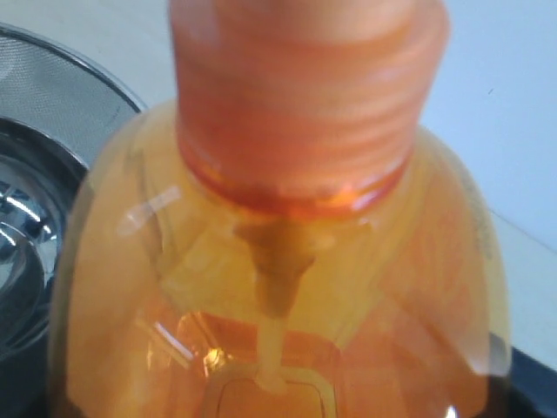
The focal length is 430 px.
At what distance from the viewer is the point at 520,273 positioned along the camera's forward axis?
0.377 metres

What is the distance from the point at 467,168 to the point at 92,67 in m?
0.330

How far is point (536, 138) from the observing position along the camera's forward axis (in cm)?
36.3

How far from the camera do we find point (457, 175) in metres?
0.411

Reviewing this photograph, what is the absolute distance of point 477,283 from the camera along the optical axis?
13.84 inches

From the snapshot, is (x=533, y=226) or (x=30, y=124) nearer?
(x=30, y=124)

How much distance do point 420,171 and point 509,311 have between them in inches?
5.45

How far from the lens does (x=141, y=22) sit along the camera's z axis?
37.7cm

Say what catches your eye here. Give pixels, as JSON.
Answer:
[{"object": "bottle", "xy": [278, 262]}]

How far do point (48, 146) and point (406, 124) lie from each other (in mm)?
303

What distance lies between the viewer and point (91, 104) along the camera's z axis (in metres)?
0.228

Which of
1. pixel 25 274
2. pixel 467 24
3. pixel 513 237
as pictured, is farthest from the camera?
pixel 513 237

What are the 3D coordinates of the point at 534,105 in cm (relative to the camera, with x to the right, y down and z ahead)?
(20.6, -7.1, 34.7)

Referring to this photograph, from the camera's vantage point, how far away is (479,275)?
35.7cm

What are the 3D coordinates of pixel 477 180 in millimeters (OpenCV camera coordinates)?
(189, -13, 409)

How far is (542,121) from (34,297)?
0.376m

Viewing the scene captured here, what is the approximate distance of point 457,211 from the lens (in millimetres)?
393

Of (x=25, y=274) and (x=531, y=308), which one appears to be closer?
(x=25, y=274)
